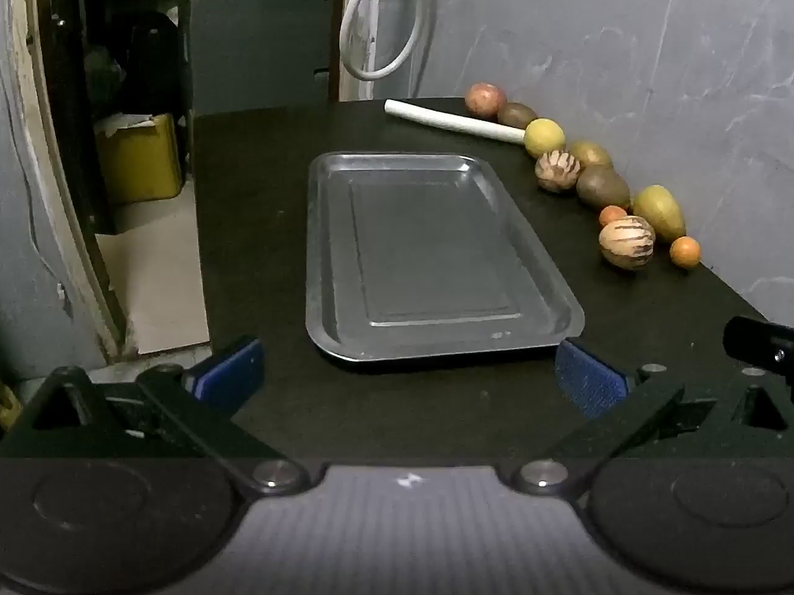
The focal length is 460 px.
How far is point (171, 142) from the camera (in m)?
1.574
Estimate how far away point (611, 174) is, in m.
0.486
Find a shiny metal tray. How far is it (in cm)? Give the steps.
Pixel: (424, 260)
Opposite edges: (307, 257), (551, 259)
Size in the image = √((551 - 307)² + (259 - 257)²) = 244 px
Actual size ≈ 20.7 cm
Depth = focal length · actual size / size in the image = 460 · 20.7 / 244 = 39.0 cm
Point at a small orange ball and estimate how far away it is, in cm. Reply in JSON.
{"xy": [684, 251], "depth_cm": 40.6}
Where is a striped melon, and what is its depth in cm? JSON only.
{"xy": [626, 240], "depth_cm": 38.4}
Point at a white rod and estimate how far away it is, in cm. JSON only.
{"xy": [404, 110], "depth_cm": 64.7}
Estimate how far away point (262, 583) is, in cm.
3.6
